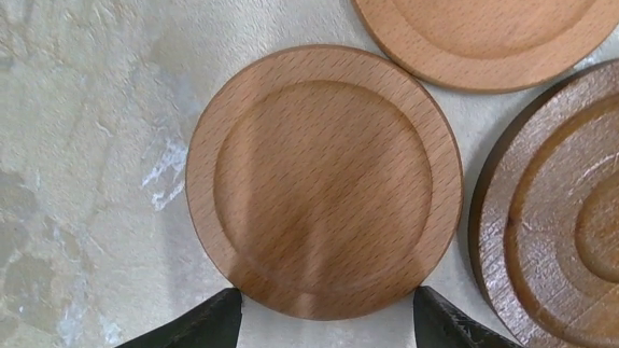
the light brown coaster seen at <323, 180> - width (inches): 3.4
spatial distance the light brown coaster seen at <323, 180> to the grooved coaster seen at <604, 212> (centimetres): 9.4
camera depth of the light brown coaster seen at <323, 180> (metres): 0.132
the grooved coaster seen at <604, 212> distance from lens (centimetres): 13.8
